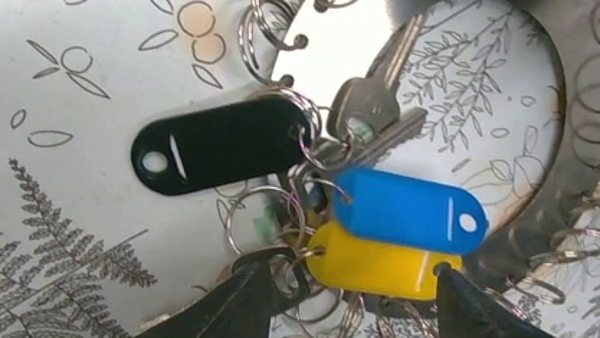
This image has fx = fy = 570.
**Question:** Trimming the image upward from its lower edge, which of the blue tag near (383, 206) or the yellow tag near (354, 263) is the last to be trimmed off?
**Answer:** the blue tag

**Question:** If this image were rotated 180 degrees, on which side of the black tag near (239, 141) would the silver key near (366, 98) be, right or left?
**Answer:** left

**Question:** Does a band rising from the image's bottom edge touch the yellow tag near (354, 263) before it touches the black tag near (239, 141)?
**Answer:** yes

**Question:** Which horizontal direction in the camera image points from the black tag near (239, 141) toward the blue tag near (383, 206): left or right?
**Answer:** right

